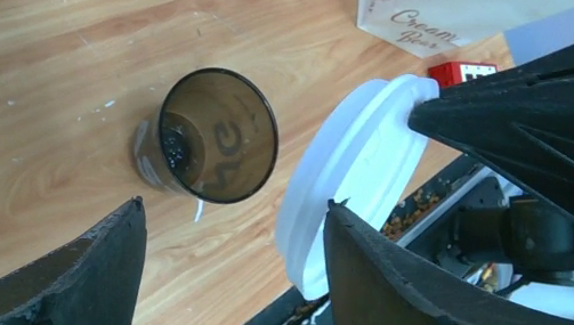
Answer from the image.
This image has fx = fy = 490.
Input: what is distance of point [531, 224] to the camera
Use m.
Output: 0.504
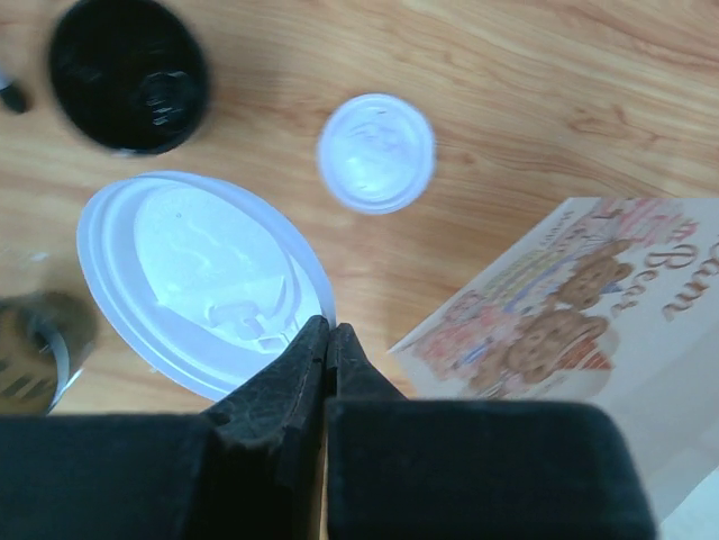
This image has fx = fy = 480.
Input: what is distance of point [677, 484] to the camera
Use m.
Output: 0.167
